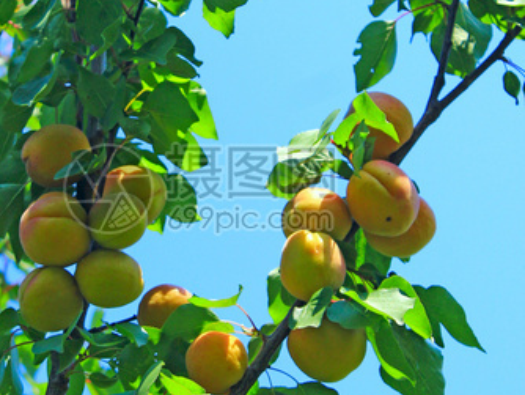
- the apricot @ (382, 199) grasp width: 4.8 cm
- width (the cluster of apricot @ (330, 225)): 8.4 cm
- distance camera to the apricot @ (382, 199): 88.6 cm
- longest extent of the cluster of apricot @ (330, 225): 17.8 cm
